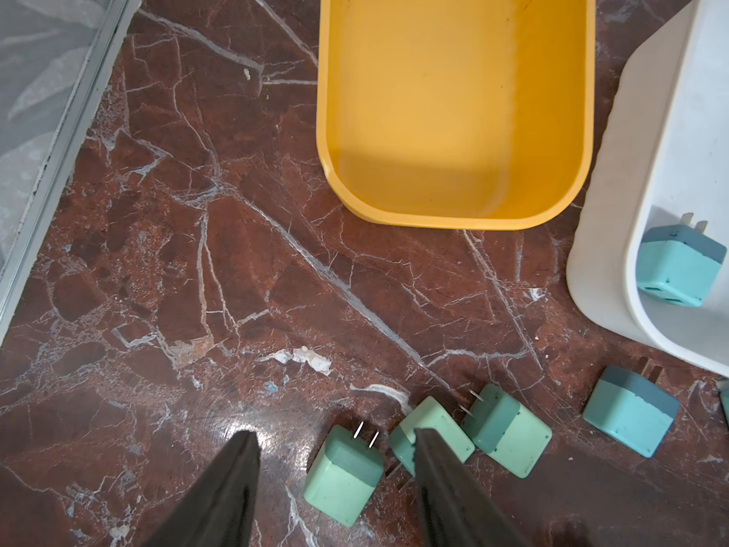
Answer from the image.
depth of the yellow plastic box seen at (454, 116)
=> 9.5 in.
Give the along-axis distance from the fingertip plane to the light blue plug seen at (681, 257).
=> 5.4 in.
Need to know: does aligning with the light blue plug seen at (681, 257) require a leftward move of the jaws?
=> No.
Is the gripper more to the left than the yellow plastic box seen at (454, 116) is?
=> Yes.
tool tip to the white bin seen at (688, 145), distance please
=> 14.0 in.
What's the image-vertical offset of the yellow plastic box seen at (454, 116) from the gripper's line in the wrist camera?
=> 3.2 in up.
